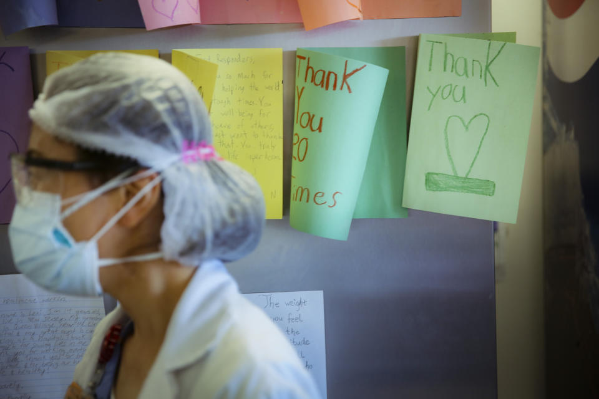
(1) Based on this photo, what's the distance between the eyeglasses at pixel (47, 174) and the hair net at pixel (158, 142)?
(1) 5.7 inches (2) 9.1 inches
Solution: 1
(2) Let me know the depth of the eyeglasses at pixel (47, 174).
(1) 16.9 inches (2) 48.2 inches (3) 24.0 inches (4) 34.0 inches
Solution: 4
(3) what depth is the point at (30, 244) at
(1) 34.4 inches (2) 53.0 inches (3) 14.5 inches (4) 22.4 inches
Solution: 1
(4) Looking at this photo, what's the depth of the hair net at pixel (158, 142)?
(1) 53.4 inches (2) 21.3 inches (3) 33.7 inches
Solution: 3
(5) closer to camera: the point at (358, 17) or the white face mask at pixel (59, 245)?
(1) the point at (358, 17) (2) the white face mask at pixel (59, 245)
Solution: 2
